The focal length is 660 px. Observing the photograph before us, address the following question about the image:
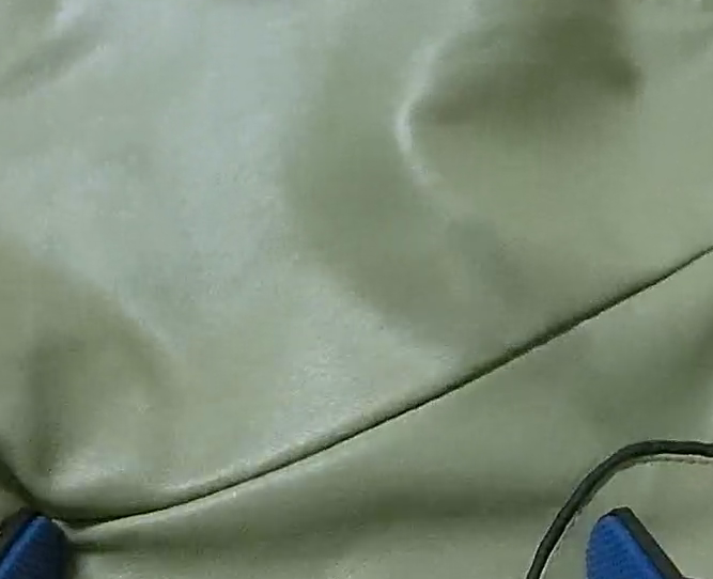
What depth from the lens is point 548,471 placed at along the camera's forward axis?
0.385 feet

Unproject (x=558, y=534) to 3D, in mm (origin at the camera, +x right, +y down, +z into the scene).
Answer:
(39, 46, 115)

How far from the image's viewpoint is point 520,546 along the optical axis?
11.4cm

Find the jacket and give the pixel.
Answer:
[273,152]

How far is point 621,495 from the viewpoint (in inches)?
4.64

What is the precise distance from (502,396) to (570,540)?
0.101 ft

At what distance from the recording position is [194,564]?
0.355 ft

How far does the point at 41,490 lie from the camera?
0.349ft

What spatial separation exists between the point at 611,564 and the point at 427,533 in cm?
3.4

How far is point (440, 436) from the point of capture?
11.5 cm

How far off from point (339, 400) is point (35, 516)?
0.190 feet

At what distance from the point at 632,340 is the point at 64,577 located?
0.390 ft

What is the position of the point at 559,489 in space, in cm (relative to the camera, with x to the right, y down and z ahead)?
(3.9, 3.7, 11.7)

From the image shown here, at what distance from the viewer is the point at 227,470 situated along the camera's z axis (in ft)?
0.357

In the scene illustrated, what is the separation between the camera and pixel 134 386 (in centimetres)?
11.7
